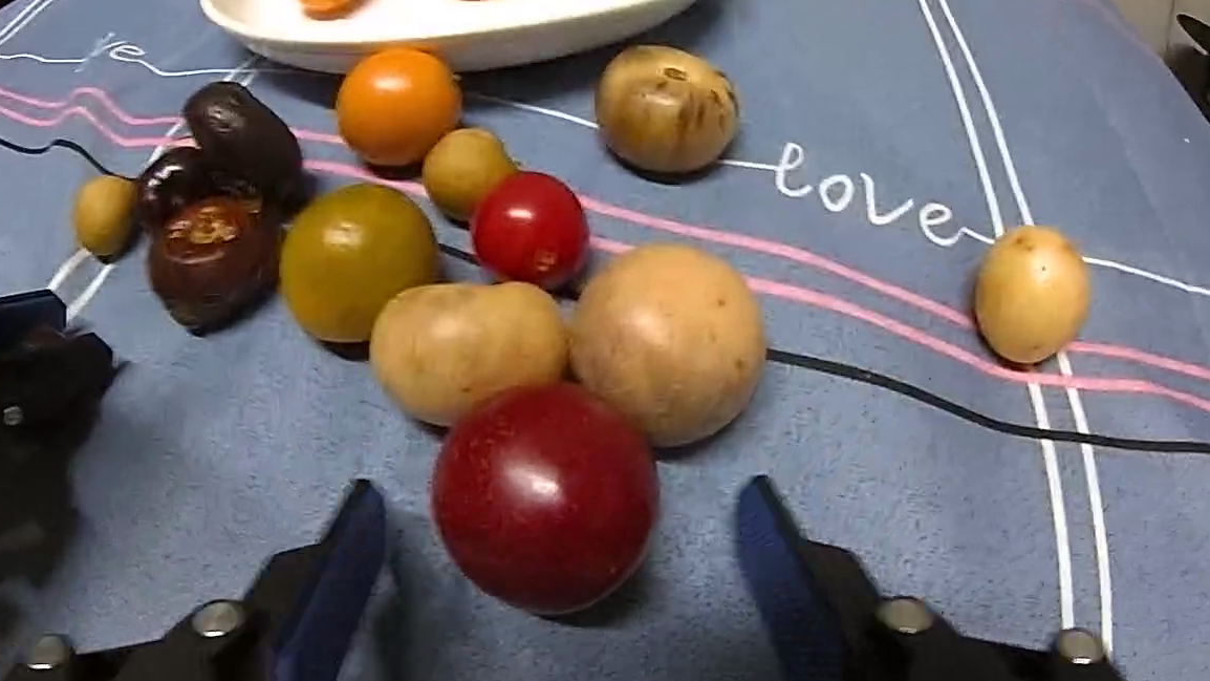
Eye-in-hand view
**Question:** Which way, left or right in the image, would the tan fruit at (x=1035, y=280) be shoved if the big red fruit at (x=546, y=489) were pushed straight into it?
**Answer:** right

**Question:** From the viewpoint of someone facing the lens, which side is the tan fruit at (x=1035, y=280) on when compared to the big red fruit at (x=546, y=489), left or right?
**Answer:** left

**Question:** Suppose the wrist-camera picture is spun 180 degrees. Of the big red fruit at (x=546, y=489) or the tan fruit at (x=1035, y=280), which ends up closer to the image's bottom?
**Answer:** the tan fruit

